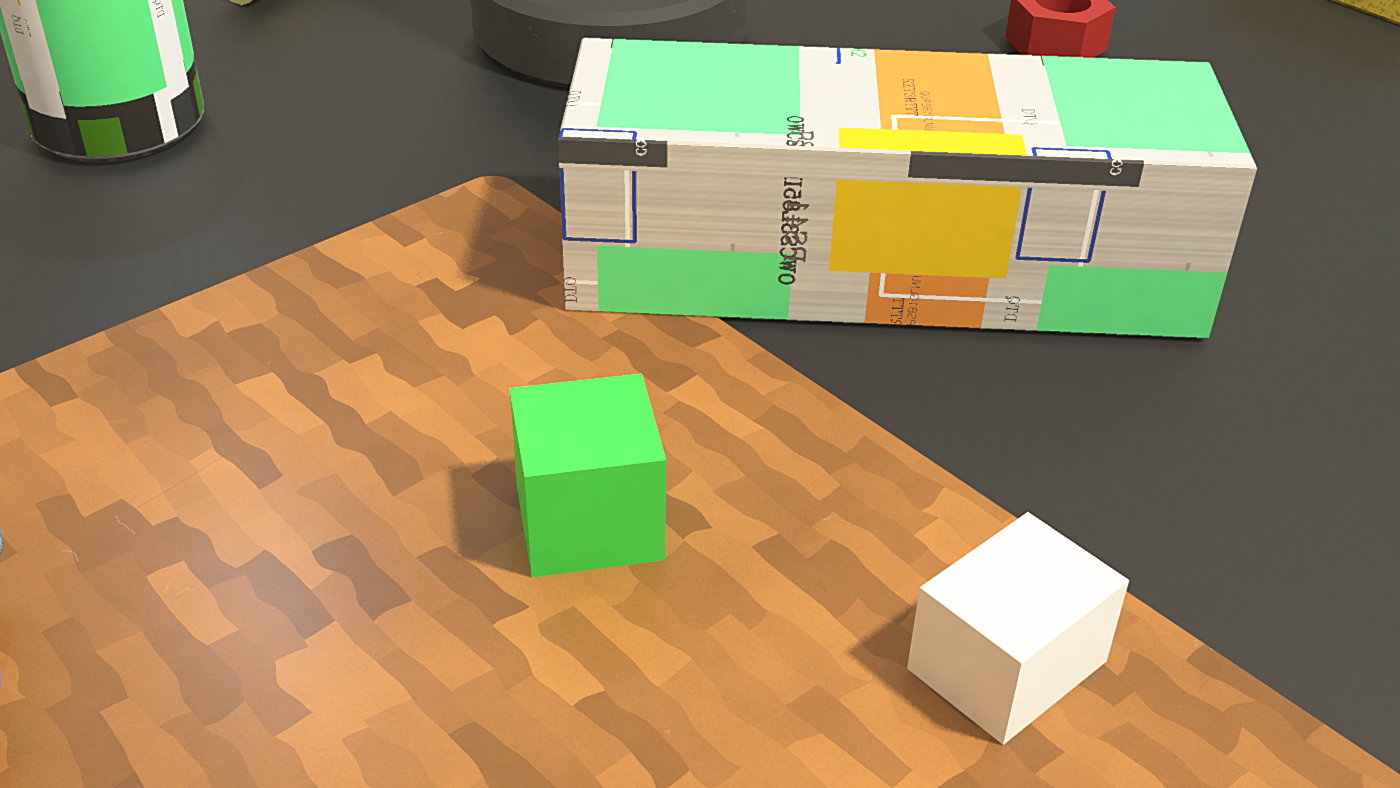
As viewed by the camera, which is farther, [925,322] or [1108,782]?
[925,322]

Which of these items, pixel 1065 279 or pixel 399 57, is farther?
pixel 399 57

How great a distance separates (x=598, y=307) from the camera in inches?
20.23

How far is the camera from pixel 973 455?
46.5 cm

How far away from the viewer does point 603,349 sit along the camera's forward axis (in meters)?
0.50

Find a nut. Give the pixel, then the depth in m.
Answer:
(1060,27), 0.655 m

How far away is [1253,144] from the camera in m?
0.61

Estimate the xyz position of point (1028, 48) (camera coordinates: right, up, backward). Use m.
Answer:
(0.142, 0.149, -0.664)

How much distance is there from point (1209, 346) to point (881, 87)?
138mm

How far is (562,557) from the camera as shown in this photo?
41.7 centimetres

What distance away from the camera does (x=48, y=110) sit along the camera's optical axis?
1.874 ft

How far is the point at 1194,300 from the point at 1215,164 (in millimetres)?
51

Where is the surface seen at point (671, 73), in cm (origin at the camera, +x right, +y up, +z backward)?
(-0.9, 10.6, -50.8)

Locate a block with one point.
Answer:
(589,474)

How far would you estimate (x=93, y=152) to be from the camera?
580mm

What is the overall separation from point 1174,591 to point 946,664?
8.1 cm

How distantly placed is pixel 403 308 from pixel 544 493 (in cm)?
13.9

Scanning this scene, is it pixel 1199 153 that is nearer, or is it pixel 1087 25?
pixel 1199 153

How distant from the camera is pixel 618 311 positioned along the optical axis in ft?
1.69
